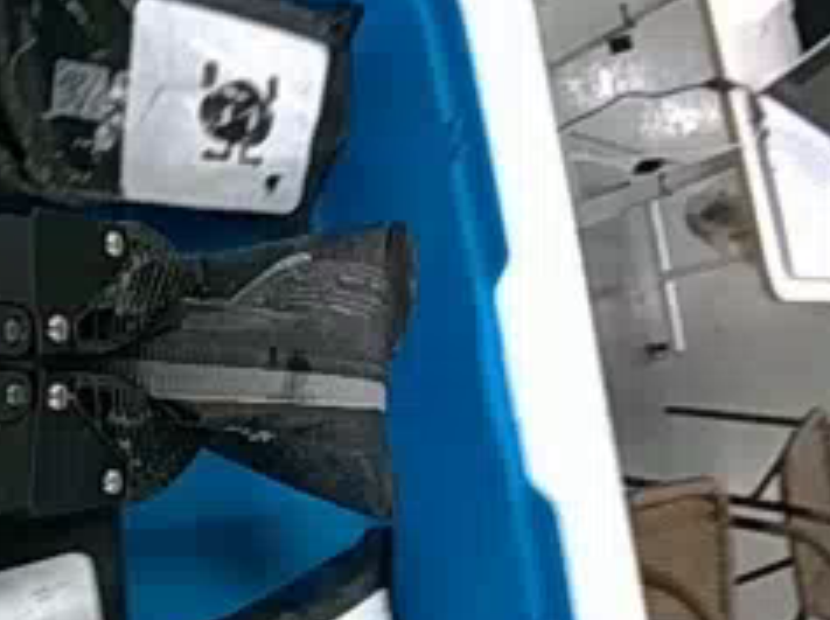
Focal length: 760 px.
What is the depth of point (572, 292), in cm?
45.7
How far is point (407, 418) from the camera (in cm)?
28.7
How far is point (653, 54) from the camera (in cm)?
260.5
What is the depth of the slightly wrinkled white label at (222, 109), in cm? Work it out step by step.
Physical size ≈ 5.5 cm
Opposite edges: (212, 208), (233, 20)
Size in the image = √((233 − 212)² + (208 − 20)²) = 189 px
Distance = focal length × physical size ÷ size in the image = 760 × 5.5 ÷ 189 = 22.1 cm
